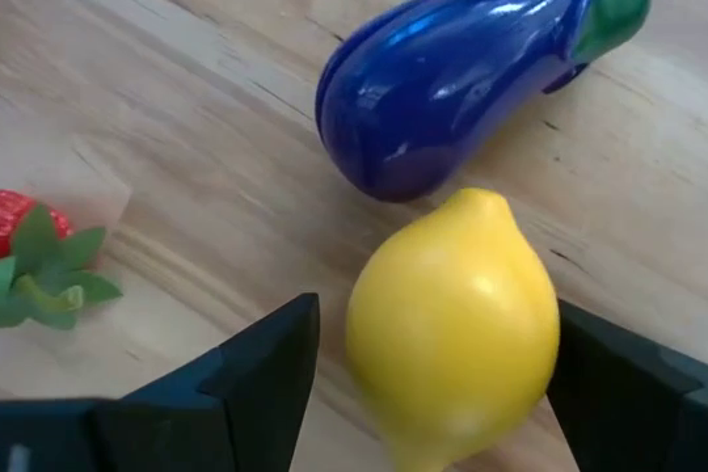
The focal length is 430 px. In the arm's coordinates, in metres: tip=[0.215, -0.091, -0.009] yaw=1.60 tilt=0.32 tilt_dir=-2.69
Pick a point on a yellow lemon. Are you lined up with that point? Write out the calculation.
Yellow lemon: pixel (452, 327)
Spot straight below the gripper: (428, 310)
Offset right in the picture ≈ 0.006 m
Offset up in the picture ≈ 0.005 m, after correcting for the viewing angle (in raw pixels, the point is below the landing spot)
Picture right, in the arm's axes = (cos(yaw), sin(yaw)) = (cos(1.60), sin(1.60)) = (-0.029, 1.000)
Picture up, in the arm's axes = (-sin(yaw), cos(yaw)) = (-1.000, -0.029)
Move = offset right · picture right + offset up · picture up = 0.006 · (-0.029, 1.000) + 0.005 · (-1.000, -0.029) = (-0.005, 0.006) m
Target = tip + move = (0.215, -0.091) + (-0.005, 0.006) = (0.210, -0.085) m
Distance to move = √((-0.005)² + 0.006²) = 0.008 m
Lined up (within 0.02 m)? 0.008 < 0.02, so yes
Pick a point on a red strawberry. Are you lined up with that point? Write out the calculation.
Red strawberry: pixel (4, 234)
Spot straight below the gripper: (428, 310)
Offset right in the picture ≈ -0.096 m
Offset up in the picture ≈ 0.019 m
Picture right, in the arm's axes = (cos(yaw), sin(yaw)) = (cos(1.60), sin(1.60)) = (-0.029, 1.000)
Picture up, in the arm's axes = (-sin(yaw), cos(yaw)) = (-1.000, -0.029)
Move = offset right · picture right + offset up · picture up = -0.096 · (-0.029, 1.000) + 0.019 · (-1.000, -0.029) = (-0.016, -0.097) m
Target = tip + move = (0.215, -0.091) + (-0.016, -0.097) = (0.199, -0.188) m
Distance to move = √((-0.016)² + (-0.097)²) = 0.098 m
Lined up (within 0.02 m)? 0.098 ≥ 0.02, so no
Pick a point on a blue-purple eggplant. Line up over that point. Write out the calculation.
Blue-purple eggplant: pixel (452, 85)
Spot straight below the gripper: (428, 310)
Offset right in the picture ≈ 0.005 m
Offset up in the picture ≈ 0.050 m
Picture right, in the arm's axes = (cos(yaw), sin(yaw)) = (cos(1.60), sin(1.60)) = (-0.029, 1.000)
Picture up, in the arm's axes = (-sin(yaw), cos(yaw)) = (-1.000, -0.029)
Move = offset right · picture right + offset up · picture up = 0.005 · (-0.029, 1.000) + 0.050 · (-1.000, -0.029) = (-0.050, 0.004) m
Target = tip + move = (0.215, -0.091) + (-0.050, 0.004) = (0.165, -0.087) m
Distance to move = √((-0.050)² + 0.004²) = 0.050 m
Lined up to begin with (within 0.02 m)? 0.050 ≥ 0.02, so no
